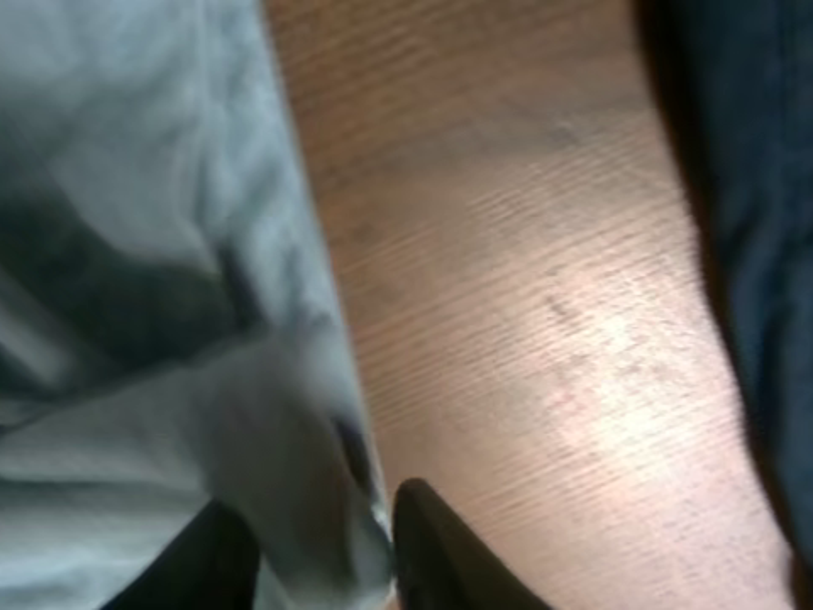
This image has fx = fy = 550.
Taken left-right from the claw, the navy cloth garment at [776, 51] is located 3 in to the right.
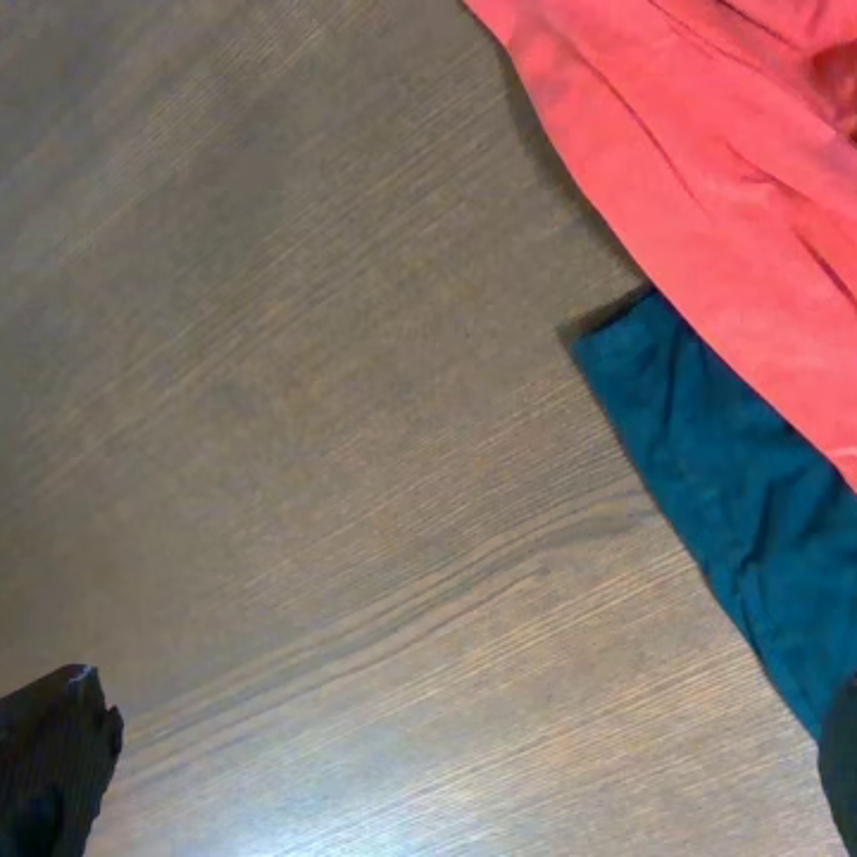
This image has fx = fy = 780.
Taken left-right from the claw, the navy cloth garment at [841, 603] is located 6 in to the right.
